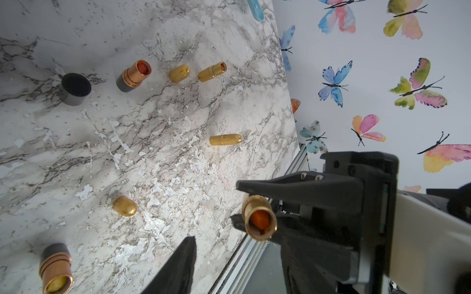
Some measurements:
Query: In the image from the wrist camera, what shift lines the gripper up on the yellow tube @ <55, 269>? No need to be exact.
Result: Left by 15 cm and down by 6 cm.
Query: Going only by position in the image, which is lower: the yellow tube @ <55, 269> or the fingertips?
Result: The yellow tube @ <55, 269>.
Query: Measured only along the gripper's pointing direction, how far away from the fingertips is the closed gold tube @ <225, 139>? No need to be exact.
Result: Roughly 21 cm.
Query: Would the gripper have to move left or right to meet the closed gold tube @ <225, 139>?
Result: Left.
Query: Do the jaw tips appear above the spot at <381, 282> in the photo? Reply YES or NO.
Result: YES.
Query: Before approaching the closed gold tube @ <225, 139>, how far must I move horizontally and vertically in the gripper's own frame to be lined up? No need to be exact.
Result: Left by 2 cm and down by 3 cm.
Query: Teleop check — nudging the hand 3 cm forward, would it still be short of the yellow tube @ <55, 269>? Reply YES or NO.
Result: NO.
